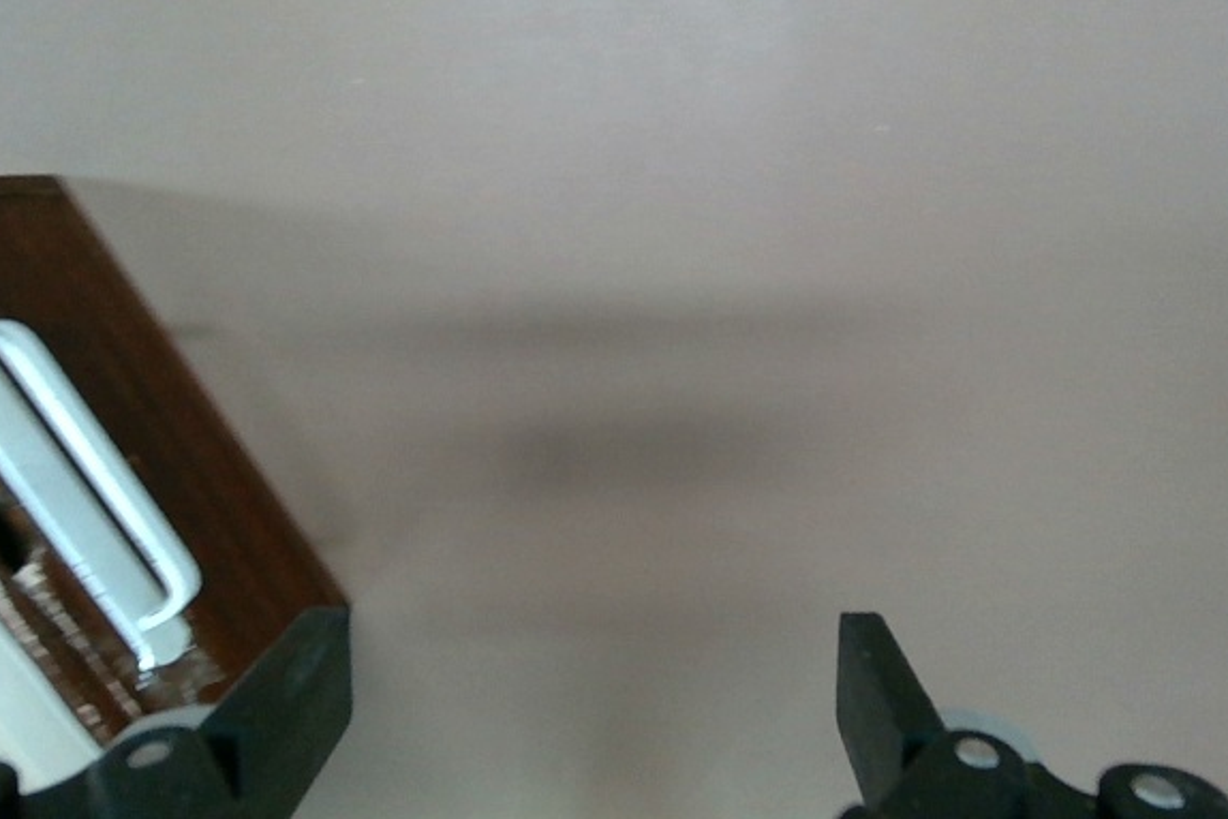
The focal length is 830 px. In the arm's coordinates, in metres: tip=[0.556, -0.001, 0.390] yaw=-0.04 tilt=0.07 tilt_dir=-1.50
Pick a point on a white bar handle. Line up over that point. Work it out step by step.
White bar handle: at (75, 477)
Spot straight below the gripper: (622, 254)
Error right in the image ≈ -0.272 m
Error up in the image ≈ -0.081 m
Image right, in the arm's axes = (cos(yaw), sin(yaw)) = (cos(-0.04), sin(-0.04)) = (0.999, -0.040)
Image up, in the arm's axes = (-sin(yaw), cos(yaw)) = (0.040, 0.999)
Move = error right · image right + error up · image up = -0.272 · (0.999, -0.040) + (-0.081) · (0.040, 0.999) = (-0.275, -0.070) m
Goal = tip + move = (0.556, -0.001) + (-0.275, -0.070) = (0.281, -0.071) m
Distance to move = √((-0.275)² + (-0.070)²) = 0.284 m
Lined up already (within 0.02 m)? 0.284 ≥ 0.02, so no
